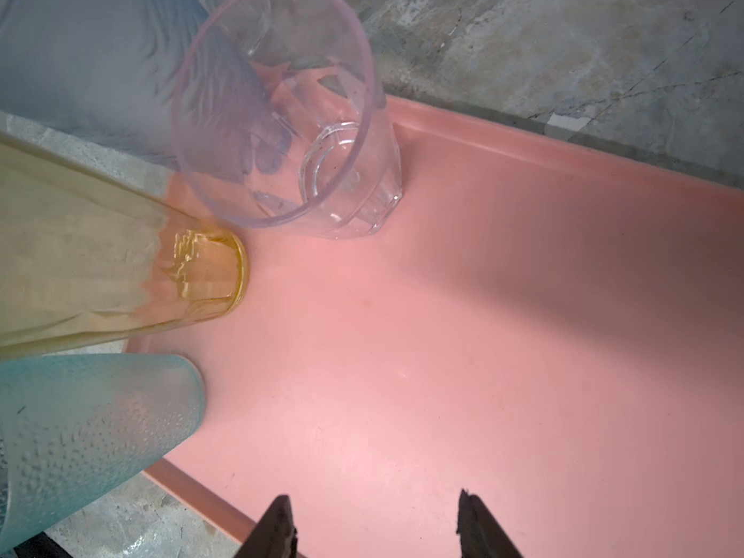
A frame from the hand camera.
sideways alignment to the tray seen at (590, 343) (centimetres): right by 11.2
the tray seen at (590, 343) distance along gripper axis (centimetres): 9.5
